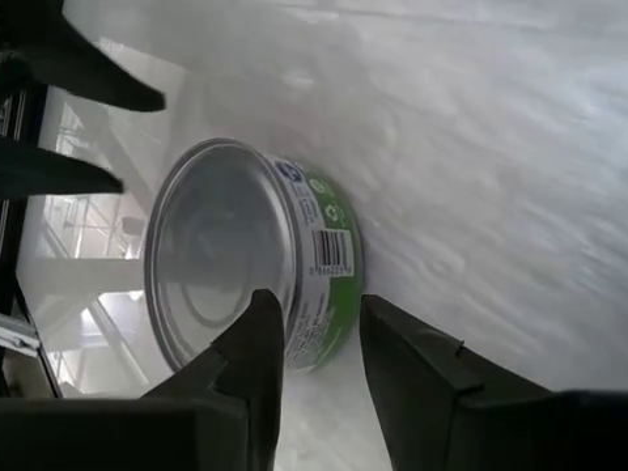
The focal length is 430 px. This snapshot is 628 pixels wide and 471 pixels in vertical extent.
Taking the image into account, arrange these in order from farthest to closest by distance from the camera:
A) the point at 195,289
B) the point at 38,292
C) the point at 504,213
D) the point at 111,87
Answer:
the point at 38,292 → the point at 111,87 → the point at 195,289 → the point at 504,213

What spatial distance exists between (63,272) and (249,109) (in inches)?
10.20

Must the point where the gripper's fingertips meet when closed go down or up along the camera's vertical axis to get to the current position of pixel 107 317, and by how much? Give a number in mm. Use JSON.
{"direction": "down", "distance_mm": 38}

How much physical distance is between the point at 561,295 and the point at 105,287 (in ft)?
0.902

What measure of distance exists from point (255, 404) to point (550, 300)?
79 mm

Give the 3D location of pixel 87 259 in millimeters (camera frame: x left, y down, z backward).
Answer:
(175, 19, -309)

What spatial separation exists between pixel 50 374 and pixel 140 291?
19.2 centimetres

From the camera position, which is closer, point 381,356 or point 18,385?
point 381,356

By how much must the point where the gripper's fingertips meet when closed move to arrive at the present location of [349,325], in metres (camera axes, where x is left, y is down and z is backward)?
(-0.009, 0.011, -0.029)

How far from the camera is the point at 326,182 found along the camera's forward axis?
0.454 feet

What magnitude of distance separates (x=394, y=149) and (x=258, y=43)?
0.091m

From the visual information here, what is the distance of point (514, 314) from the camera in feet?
0.362

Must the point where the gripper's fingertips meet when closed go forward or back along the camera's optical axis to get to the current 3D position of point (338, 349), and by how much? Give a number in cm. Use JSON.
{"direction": "forward", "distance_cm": 3.4}

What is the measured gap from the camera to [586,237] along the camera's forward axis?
101 millimetres

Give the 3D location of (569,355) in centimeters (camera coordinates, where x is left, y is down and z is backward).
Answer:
(-6.0, 2.8, -10.2)

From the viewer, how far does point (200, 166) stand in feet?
0.448

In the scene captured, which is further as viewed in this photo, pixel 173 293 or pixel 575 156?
pixel 173 293

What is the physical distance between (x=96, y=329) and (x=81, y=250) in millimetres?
68

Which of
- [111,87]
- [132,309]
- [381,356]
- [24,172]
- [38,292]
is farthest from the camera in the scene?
[38,292]

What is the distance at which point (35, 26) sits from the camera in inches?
6.73

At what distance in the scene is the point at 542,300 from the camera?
106 millimetres

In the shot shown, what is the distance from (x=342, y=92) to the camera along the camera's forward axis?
151mm

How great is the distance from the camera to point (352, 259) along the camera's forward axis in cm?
13.2

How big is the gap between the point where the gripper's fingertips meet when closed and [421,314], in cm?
3.4

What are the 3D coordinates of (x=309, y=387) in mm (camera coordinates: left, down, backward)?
(2, 57, -155)

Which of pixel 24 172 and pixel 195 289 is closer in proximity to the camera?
pixel 195 289

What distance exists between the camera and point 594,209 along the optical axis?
0.100 m
